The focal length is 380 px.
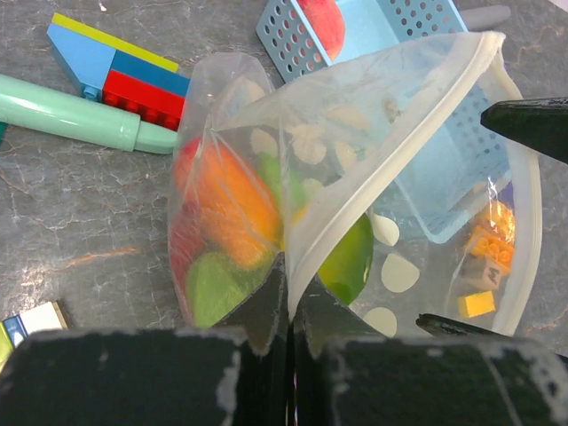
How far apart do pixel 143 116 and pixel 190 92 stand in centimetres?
4.5

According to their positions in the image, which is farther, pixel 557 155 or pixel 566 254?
pixel 566 254

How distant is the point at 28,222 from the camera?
0.294 meters

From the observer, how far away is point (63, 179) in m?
0.309

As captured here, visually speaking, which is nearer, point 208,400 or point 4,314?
point 208,400

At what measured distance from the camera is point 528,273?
0.169 m

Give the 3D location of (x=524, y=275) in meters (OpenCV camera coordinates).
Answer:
(0.109, 0.028, 0.169)

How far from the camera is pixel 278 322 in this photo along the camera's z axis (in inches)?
3.30

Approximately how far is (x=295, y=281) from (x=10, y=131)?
11.67 inches

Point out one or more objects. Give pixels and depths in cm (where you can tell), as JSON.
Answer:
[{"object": "yellow-white brick", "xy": [9, 333], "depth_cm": 25.3}, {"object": "mint marker", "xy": [31, 102], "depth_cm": 28.1}, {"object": "zipper", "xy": [462, 87]}]

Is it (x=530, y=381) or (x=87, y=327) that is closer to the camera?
(x=530, y=381)

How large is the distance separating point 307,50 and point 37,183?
25.0cm

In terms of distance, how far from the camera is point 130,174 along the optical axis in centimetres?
33.0

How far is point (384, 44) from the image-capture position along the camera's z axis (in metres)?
0.479

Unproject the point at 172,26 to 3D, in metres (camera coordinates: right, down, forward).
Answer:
(-0.106, -0.179, 0.369)

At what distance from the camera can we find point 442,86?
11.6 centimetres

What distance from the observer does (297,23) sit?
1.111 feet

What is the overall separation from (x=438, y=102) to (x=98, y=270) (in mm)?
285
